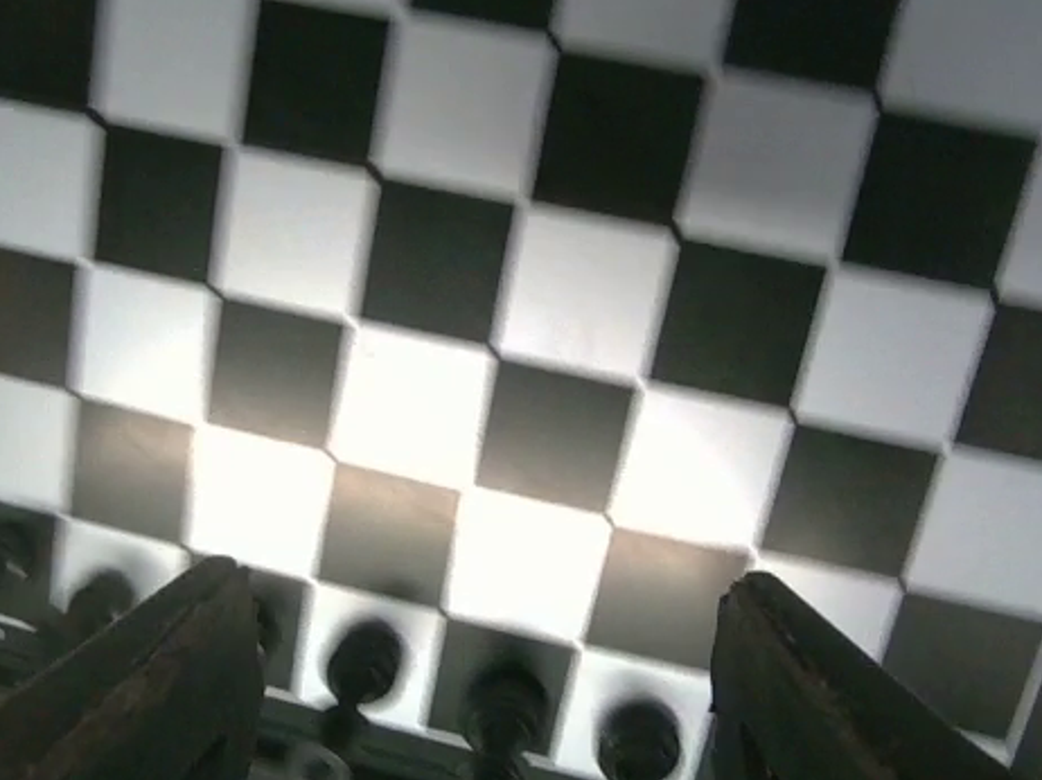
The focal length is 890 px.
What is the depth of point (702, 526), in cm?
18.9
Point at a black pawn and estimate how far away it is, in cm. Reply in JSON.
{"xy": [641, 729], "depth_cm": 19.6}
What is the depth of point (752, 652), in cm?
8.4
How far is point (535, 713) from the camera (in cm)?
19.8
